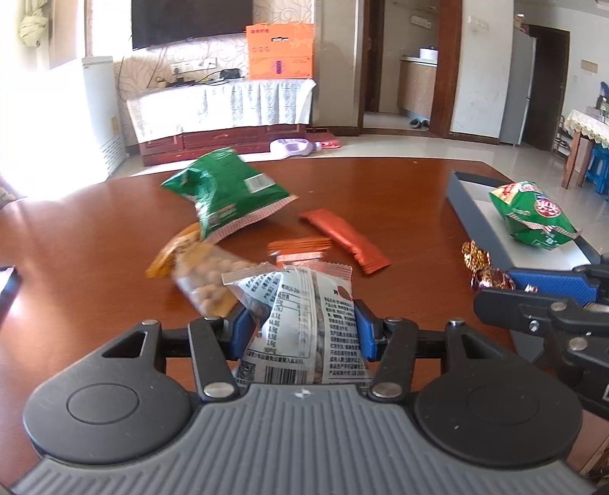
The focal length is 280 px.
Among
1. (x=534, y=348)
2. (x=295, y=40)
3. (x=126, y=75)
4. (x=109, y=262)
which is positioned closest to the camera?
(x=534, y=348)

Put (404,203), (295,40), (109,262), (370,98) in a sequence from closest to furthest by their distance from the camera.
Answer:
(109,262) → (404,203) → (295,40) → (370,98)

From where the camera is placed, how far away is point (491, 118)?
2448 millimetres

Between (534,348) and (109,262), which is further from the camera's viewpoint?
(109,262)

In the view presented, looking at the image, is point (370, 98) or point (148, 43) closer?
point (148, 43)

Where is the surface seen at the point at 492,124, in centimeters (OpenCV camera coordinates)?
(213.3, -127.6, 249.9)

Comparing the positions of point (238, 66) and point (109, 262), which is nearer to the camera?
point (109, 262)

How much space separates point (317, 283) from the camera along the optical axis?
0.405ft

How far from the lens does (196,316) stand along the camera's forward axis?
21.7 centimetres

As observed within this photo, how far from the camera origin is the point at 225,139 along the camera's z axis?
1793mm

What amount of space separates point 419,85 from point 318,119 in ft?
5.45

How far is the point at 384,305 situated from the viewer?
0.23 metres

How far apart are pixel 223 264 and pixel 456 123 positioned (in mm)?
2999

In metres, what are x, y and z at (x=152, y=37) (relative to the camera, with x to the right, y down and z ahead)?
(-1.121, -1.479, 1.476)

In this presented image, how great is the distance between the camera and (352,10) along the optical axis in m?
1.68

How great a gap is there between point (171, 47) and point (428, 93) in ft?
8.83

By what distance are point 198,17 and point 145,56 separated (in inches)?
20.15

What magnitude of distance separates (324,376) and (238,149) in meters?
1.92

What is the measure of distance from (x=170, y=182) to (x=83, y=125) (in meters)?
1.67

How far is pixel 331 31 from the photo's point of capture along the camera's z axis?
5.821ft

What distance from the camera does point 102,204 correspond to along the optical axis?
37.8 centimetres

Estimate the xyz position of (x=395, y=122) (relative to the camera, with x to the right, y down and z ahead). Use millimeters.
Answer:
(1048, -1318, 2945)

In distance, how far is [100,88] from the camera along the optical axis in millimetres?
1351
